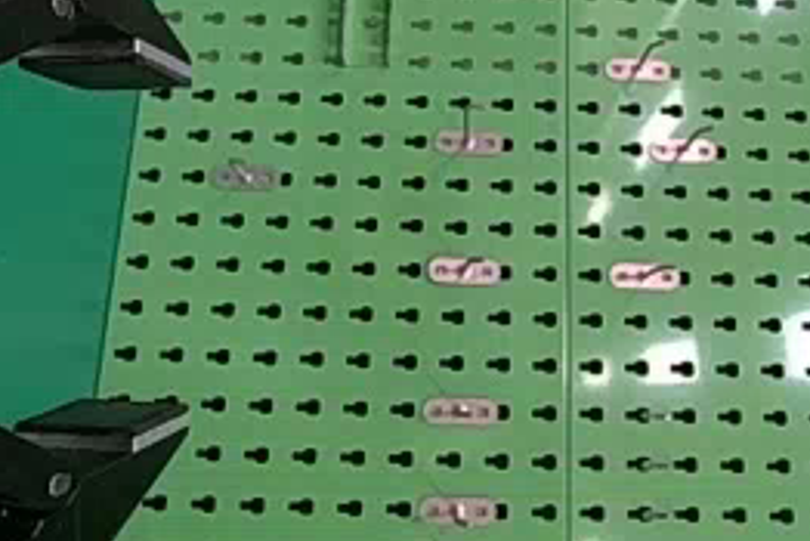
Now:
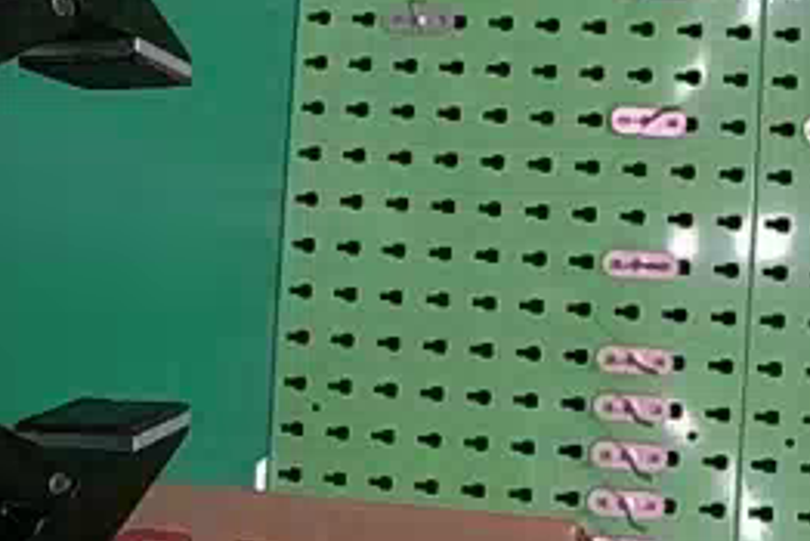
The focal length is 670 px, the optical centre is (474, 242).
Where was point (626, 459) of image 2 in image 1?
out of view
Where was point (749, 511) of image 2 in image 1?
out of view
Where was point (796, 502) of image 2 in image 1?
out of view
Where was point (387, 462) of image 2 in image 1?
out of view
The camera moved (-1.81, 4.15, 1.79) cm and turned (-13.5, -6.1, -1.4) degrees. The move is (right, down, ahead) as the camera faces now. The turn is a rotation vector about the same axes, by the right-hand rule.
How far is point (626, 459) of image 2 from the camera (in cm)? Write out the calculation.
In image 1: out of view, so can't triangulate
Estimated depth ≈ 70.3 cm
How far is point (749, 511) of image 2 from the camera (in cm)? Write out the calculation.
In image 1: out of view, so can't triangulate
Estimated depth ≈ 69.5 cm
